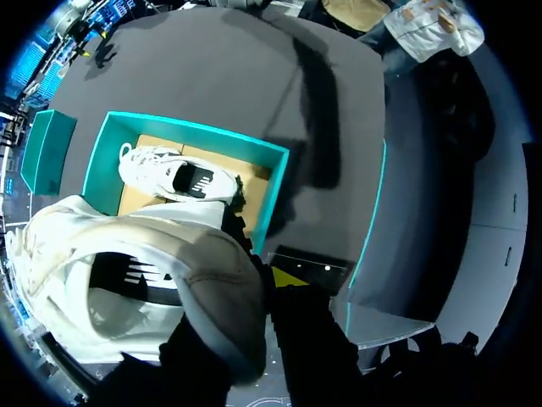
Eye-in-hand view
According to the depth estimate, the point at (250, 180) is 376 mm from the camera.
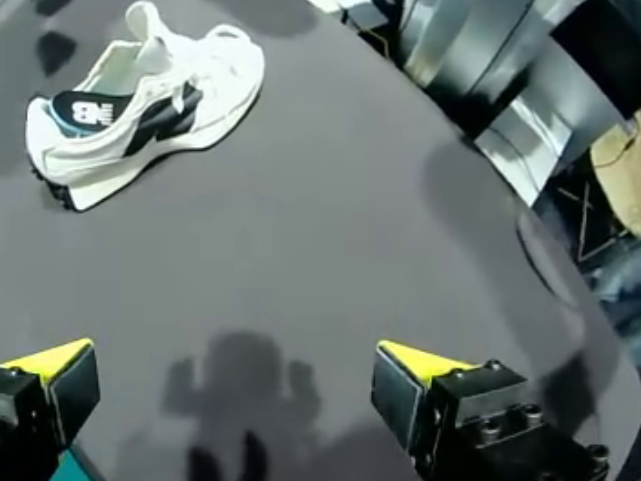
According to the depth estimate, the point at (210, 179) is 395 mm from the camera.
